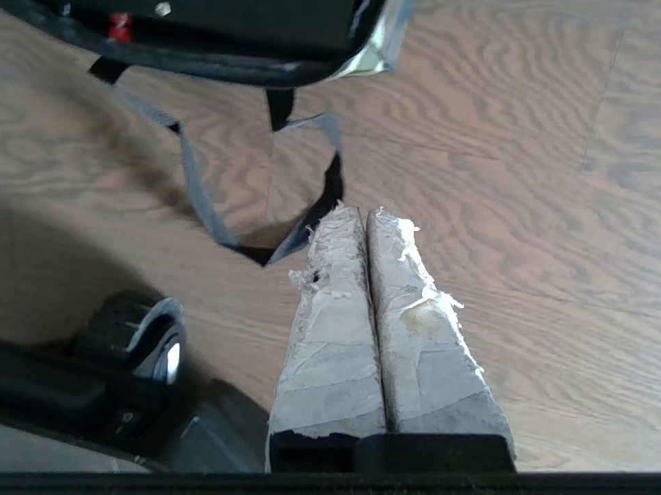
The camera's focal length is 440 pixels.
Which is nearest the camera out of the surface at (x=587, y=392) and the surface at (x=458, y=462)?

surface at (x=458, y=462)

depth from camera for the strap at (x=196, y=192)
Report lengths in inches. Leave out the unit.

18.7

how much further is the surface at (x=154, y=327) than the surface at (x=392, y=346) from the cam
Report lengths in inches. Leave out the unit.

14.3

